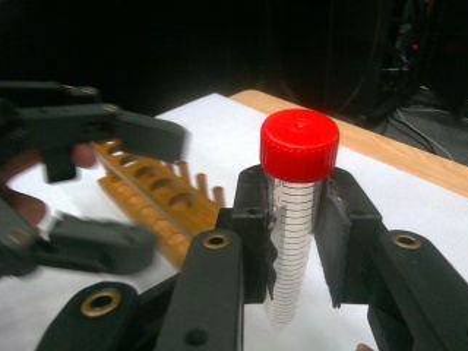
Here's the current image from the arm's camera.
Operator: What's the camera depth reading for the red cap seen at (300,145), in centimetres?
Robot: approx. 7.3 centimetres
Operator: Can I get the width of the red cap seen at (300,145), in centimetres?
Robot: approx. 1.9 centimetres
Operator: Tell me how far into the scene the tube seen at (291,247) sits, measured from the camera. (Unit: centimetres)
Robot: approx. 9.3 centimetres
